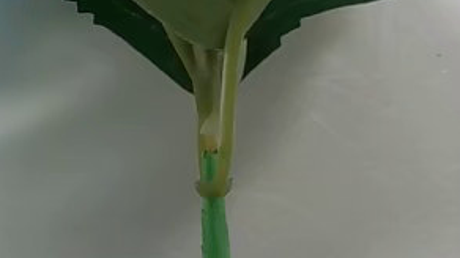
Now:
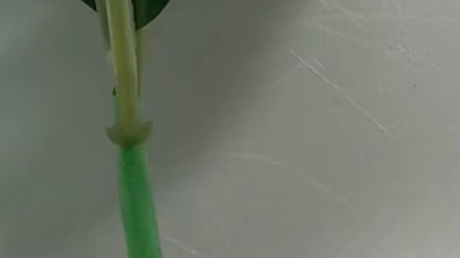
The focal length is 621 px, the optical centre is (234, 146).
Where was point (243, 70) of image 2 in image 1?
[261, 120]
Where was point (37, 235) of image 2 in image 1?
out of view
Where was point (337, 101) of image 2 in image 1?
[340, 150]
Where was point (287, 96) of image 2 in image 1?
[298, 145]
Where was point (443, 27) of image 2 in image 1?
[430, 88]
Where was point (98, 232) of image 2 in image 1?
out of view
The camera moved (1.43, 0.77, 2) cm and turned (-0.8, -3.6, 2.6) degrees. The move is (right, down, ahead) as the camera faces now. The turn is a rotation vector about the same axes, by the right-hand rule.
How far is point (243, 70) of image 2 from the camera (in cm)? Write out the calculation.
Match in image 1: (261, 120)
Lens distortion: small
Corrected for the turn = (261, 120) rotated by (0.8, 3.6, -2.6) degrees = (299, 109)
Shift in x = 299 - 243 = 56 px
Pixels from centre = 299 - 234 = 65 px
Depth = (focal length * move right - pixels from centre * move ahead) / shift = (621 * 1.43 - 65 * 2) / 56 = (888.03 - 130) / 56 = 758.03 / 56 = 13.5 cm
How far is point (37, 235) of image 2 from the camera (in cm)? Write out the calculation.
Match in image 1: out of view, so can't triangulate
Estimated depth ≈ 12.0 cm
